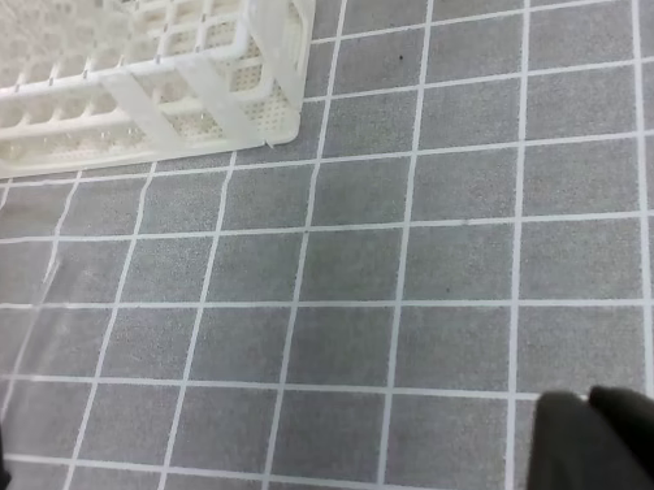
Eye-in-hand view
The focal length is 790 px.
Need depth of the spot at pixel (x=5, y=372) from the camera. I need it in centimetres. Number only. 38.3
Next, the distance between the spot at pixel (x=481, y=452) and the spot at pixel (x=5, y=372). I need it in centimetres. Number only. 23.4
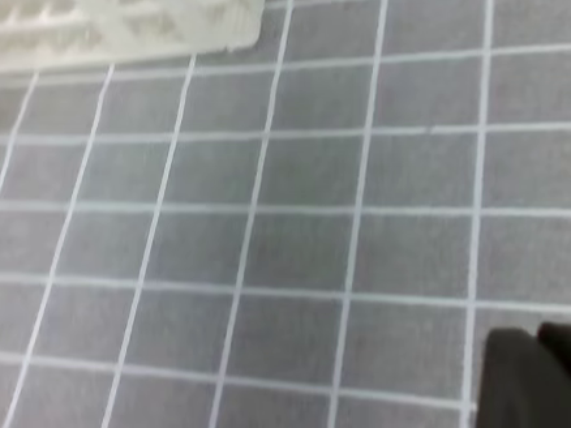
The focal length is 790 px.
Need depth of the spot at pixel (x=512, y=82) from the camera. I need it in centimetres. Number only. 34.2
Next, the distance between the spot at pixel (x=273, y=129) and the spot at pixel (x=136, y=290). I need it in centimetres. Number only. 9.7
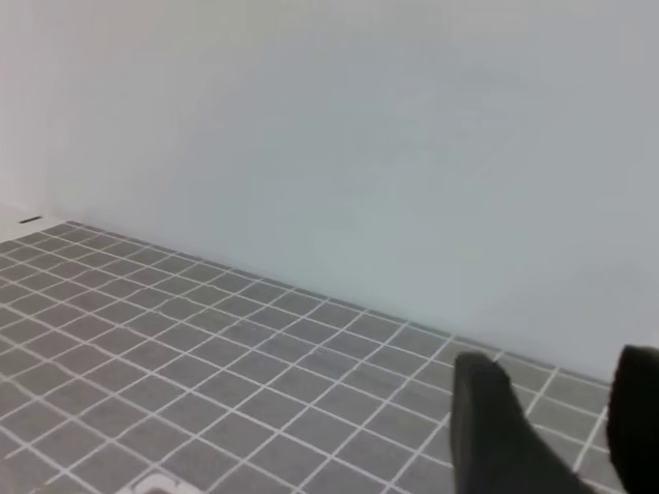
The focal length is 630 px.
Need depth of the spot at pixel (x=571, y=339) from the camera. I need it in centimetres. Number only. 55.3
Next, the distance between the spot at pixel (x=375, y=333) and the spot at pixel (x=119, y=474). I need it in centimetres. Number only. 26.9
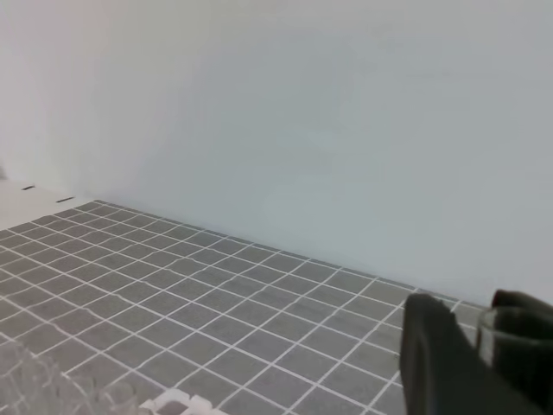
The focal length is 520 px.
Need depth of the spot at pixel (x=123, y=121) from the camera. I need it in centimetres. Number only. 85.1
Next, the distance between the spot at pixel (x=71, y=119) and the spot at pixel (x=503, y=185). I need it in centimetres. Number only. 73.3
